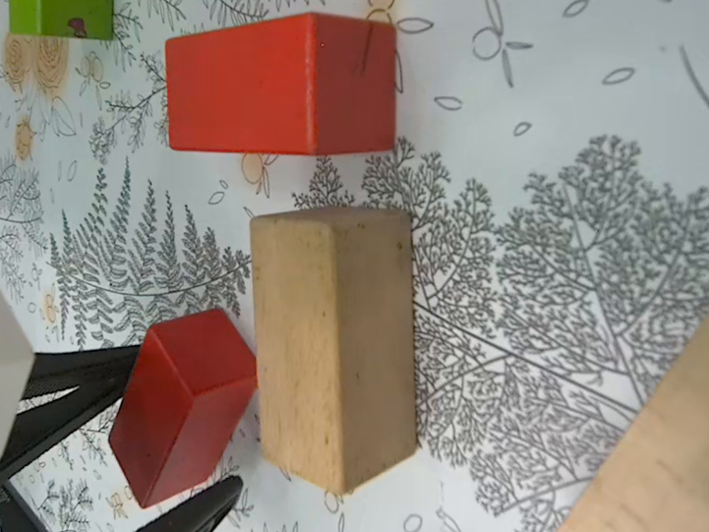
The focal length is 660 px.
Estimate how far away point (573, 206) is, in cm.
13.5
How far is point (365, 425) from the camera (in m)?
0.156
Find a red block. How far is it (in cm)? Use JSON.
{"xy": [284, 84], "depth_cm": 15.1}
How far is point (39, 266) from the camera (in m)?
0.336
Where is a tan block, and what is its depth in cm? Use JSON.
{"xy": [330, 256], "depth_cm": 14.6}
